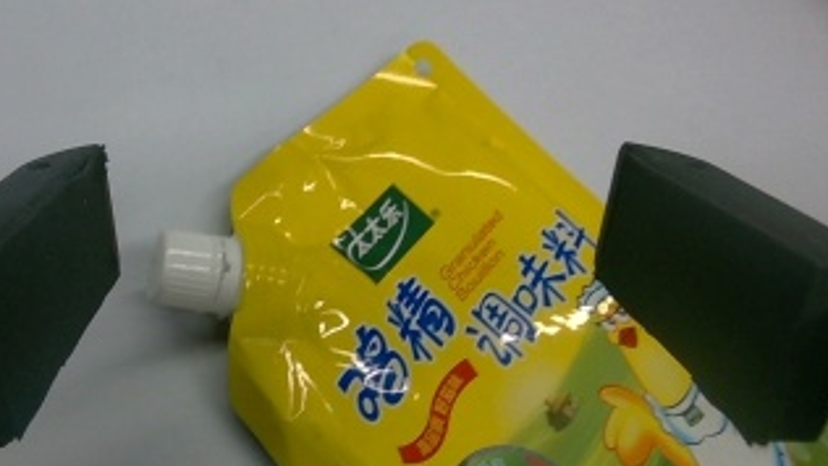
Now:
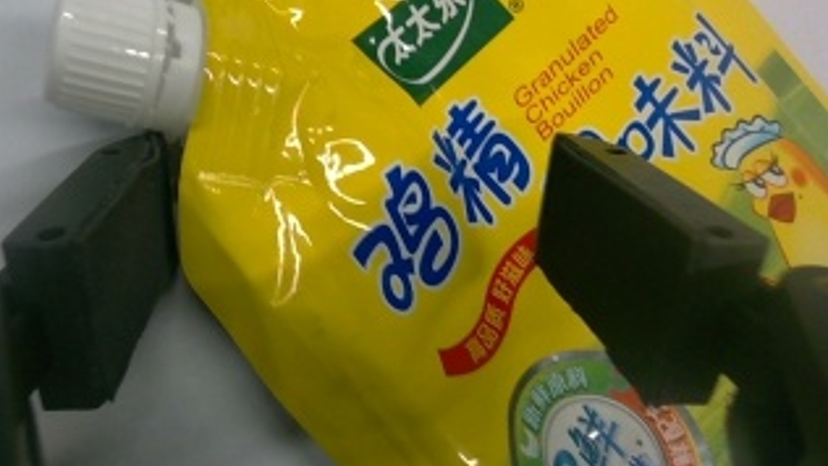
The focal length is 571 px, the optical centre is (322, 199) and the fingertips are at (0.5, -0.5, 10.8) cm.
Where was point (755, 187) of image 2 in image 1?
[608, 324]
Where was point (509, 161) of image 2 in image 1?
[440, 316]
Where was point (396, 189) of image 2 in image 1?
[363, 340]
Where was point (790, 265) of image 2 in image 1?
[639, 379]
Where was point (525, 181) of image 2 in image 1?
[452, 330]
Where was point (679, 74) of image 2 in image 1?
[548, 251]
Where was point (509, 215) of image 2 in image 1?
[443, 354]
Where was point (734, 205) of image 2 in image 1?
[596, 337]
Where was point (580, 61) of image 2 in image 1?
[481, 247]
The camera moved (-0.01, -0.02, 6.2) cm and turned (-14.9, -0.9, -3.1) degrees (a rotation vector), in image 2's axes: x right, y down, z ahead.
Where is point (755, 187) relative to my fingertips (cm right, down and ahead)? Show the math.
In image 1: (608, 324)
Lens distortion: small
With the camera's turn undone = (608, 324) rotated by (14.9, 0.9, 3.1) degrees = (609, 189)
Disparity in x = 609 - 755 = -146 px
Pixels from centre = 609 - 322 = 287 px
Depth = (focal length * move right - pixels from centre * move ahead) / disparity = (571 * (-0.01) - 287 * 6.2) / (-146) = (-5.71 - 1779.4) / (-146) = -1785.11 / (-146) = 12.2 cm
Right of the camera ~ 9.4 cm
Down from the camera ~ -0.3 cm
From the fingertips = (right, down, depth) - fingertips = (9.4, -0.3, 12.2) - (0.5, -0.5, 10.8) = (8.9, 0.2, 1.4) cm
Would closing now pinch that exact spot? no
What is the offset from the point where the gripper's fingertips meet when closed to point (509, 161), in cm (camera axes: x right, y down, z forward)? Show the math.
In image 1: (440, 316)
Lens distortion: small
With the camera's turn undone = (440, 316) rotated by (14.9, 0.9, 3.1) degrees = (445, 172)
Disparity in x = 445 - 509 = -64 px
Pixels from centre = 445 - 322 = 123 px
Depth = (focal length * move right - pixels from centre * move ahead) / disparity = (571 * (-0.01) - 123 * 6.2) / (-64) = (-5.71 - 762.6) / (-64) = -768.31 / (-64) = 12.0 cm
Right of the camera = (x - centre x) * depth / focal length = (509 - 322) * 12.0 / 571 = 3.9 cm
Down from the camera = (y - centre y) * depth / focal length = (161 - 199) * 12.0 / 571 = -0.8 cm
From the fingertips = (right, down, depth) - fingertips = (3.9, -0.8, 12.0) - (0.5, -0.5, 10.8) = (3.4, -0.3, 1.2) cm
Would closing now pinch that exact spot? maybe
